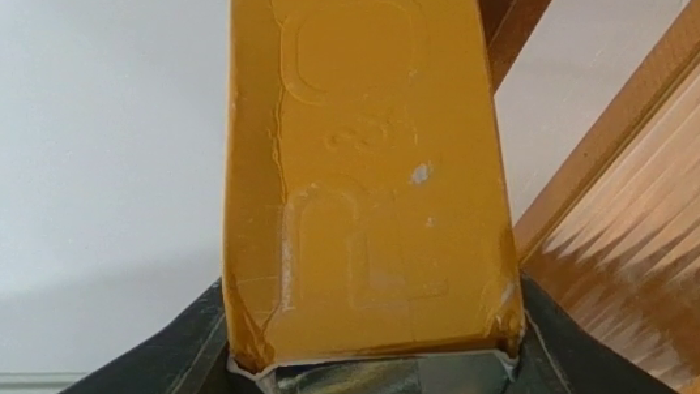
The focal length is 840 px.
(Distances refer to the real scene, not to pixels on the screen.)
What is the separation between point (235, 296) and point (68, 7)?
1.461ft

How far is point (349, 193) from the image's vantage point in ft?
0.374

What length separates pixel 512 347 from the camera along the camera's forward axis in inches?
4.02

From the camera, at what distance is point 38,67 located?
1.812 ft

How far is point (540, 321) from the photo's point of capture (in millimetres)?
107

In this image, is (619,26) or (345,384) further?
(619,26)

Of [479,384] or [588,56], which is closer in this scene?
[479,384]

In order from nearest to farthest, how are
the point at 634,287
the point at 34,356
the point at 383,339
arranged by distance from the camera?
the point at 383,339
the point at 634,287
the point at 34,356

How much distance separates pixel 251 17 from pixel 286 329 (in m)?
0.048

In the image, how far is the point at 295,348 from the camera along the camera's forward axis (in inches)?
4.18

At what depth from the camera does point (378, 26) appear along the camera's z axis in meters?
0.125

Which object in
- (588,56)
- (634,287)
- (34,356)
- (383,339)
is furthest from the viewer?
(34,356)

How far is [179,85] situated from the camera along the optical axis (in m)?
0.580

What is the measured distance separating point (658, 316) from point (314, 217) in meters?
0.415

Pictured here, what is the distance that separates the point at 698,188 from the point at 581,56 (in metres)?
0.117

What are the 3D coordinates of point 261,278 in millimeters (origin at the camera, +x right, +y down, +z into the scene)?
(-11, 10, 109)

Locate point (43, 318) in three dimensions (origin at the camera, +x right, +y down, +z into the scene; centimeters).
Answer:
(-32.1, 12.8, 89.8)

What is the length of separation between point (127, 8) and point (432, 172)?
43.6 cm

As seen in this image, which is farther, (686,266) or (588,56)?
(588,56)

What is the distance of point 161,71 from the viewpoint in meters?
0.564

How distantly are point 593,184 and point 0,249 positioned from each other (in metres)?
0.572

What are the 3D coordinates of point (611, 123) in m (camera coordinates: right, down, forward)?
(0.114, -0.032, 0.360)

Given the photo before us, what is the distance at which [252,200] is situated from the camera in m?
0.114
